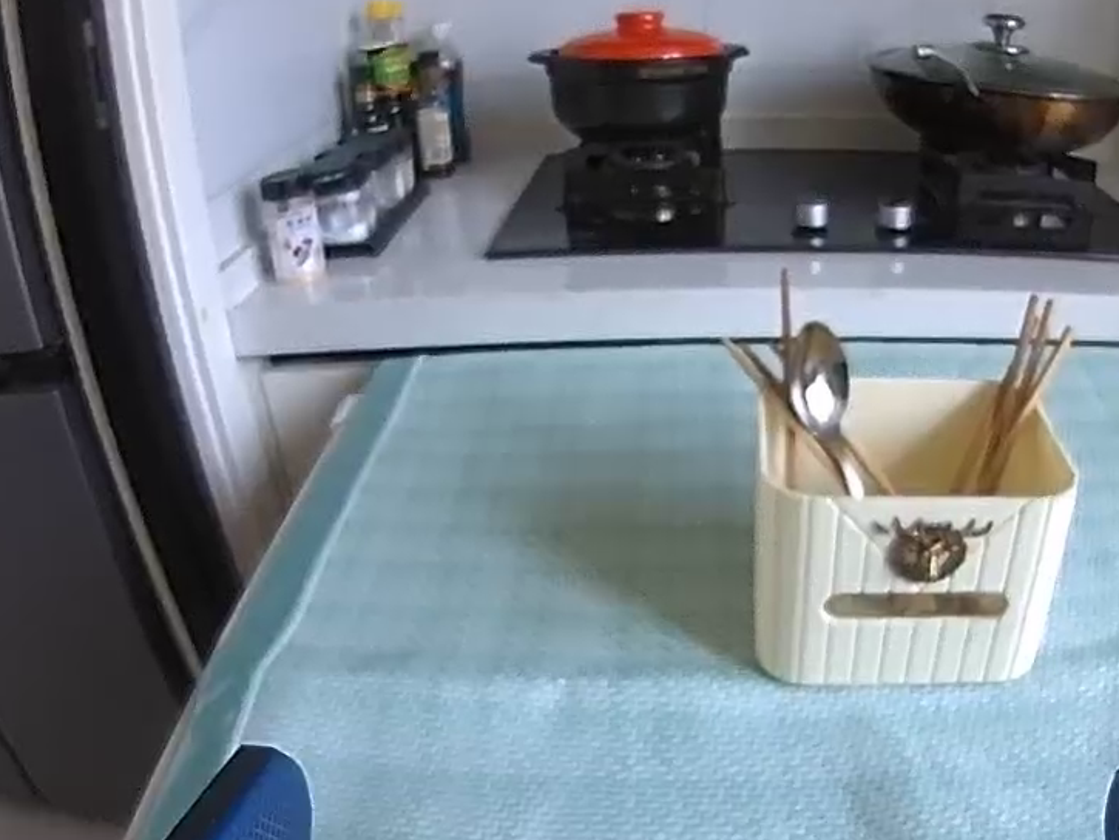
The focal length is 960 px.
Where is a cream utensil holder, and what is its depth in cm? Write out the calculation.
Location: (885, 589)
Endpoints: (756, 529), (1067, 535)
Size in the image = √((1067 − 756)² + (535 − 529)²) = 311 px
Real size ≈ 16.0 cm
Depth = focal length × real size ÷ size in the image = 960 × 16.0 ÷ 311 = 49.4 cm
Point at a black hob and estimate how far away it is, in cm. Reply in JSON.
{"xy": [679, 199], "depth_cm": 104.4}
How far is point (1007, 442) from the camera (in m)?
0.529
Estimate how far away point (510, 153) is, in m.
1.312
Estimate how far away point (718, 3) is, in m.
1.233
